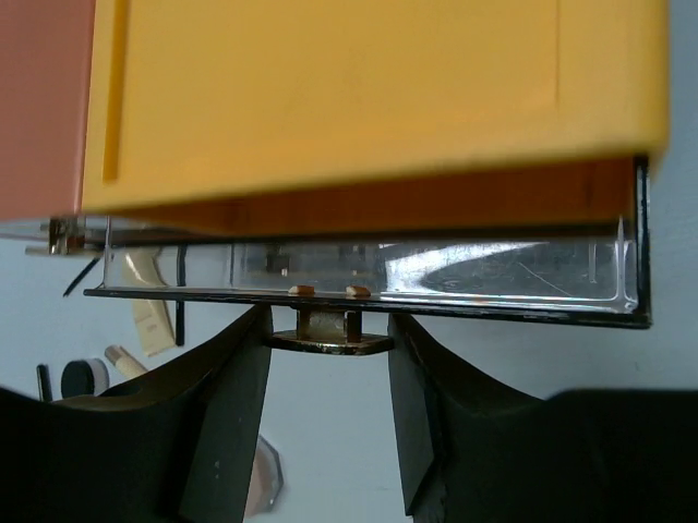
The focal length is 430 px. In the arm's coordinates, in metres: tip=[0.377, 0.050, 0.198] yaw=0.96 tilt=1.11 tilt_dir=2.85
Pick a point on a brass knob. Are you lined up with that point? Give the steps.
Brass knob: at (327, 327)
Where the gripper would land, going straight down: (331, 315)
Offset right in the image ~ 0.009 m
Offset up in the image ~ -0.005 m
Image right, in the arm's axes = (cos(yaw), sin(yaw)) = (cos(0.96), sin(0.96)) = (0.574, 0.819)
Image up, in the arm's axes = (-sin(yaw), cos(yaw)) = (-0.819, 0.574)
Move = offset right * image right + offset up * image up = 0.009 * (0.574, 0.819) + (-0.005) * (-0.819, 0.574) = (0.009, 0.005) m
Goal = tip + move = (0.377, 0.050) + (0.009, 0.005) = (0.386, 0.055) m
Length of the move = sqrt(0.009**2 + 0.005**2) = 0.010 m
Lined up (within 0.02 m)? 0.010 < 0.02, so yes
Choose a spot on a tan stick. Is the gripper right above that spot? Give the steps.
Tan stick: at (125, 360)
Where the gripper would land, going straight down: (331, 315)
Offset right in the image ~ -0.404 m
Offset up in the image ~ -0.047 m
Image right, in the arm's axes = (cos(yaw), sin(yaw)) = (cos(0.96), sin(0.96)) = (0.574, 0.819)
Image up, in the arm's axes = (-sin(yaw), cos(yaw)) = (-0.819, 0.574)
Move = offset right * image right + offset up * image up = -0.404 * (0.574, 0.819) + (-0.047) * (-0.819, 0.574) = (-0.193, -0.358) m
Goal = tip + move = (0.377, 0.050) + (-0.193, -0.358) = (0.184, -0.308) m
Length of the move = sqrt((-0.193)**2 + (-0.358)**2) = 0.407 m
Lined up (within 0.02 m)? 0.407 >= 0.02, so no
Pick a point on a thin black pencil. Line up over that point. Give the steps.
Thin black pencil: at (180, 321)
Where the gripper would land, going straight down: (331, 315)
Offset right in the image ~ -0.321 m
Offset up in the image ~ -0.002 m
Image right, in the arm's axes = (cos(yaw), sin(yaw)) = (cos(0.96), sin(0.96)) = (0.574, 0.819)
Image up, in the arm's axes = (-sin(yaw), cos(yaw)) = (-0.819, 0.574)
Move = offset right * image right + offset up * image up = -0.321 * (0.574, 0.819) + (-0.002) * (-0.819, 0.574) = (-0.183, -0.264) m
Goal = tip + move = (0.377, 0.050) + (-0.183, -0.264) = (0.194, -0.214) m
Length of the move = sqrt((-0.183)**2 + (-0.264)**2) = 0.321 m
Lined up before moving (within 0.02 m)? 0.321 >= 0.02, so no
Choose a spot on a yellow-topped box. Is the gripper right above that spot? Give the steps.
Yellow-topped box: at (360, 98)
Where the gripper would land, going straight down: (331, 315)
Offset right in the image ~ 0.042 m
Offset up in the image ~ 0.043 m
Image right, in the arm's axes = (cos(yaw), sin(yaw)) = (cos(0.96), sin(0.96)) = (0.574, 0.819)
Image up, in the arm's axes = (-sin(yaw), cos(yaw)) = (-0.819, 0.574)
Move = offset right * image right + offset up * image up = 0.042 * (0.574, 0.819) + 0.043 * (-0.819, 0.574) = (-0.011, 0.059) m
Goal = tip + move = (0.377, 0.050) + (-0.011, 0.059) = (0.366, 0.109) m
Length of the move = sqrt((-0.011)**2 + 0.059**2) = 0.060 m
Lined up (within 0.02 m)? 0.060 >= 0.02, so no
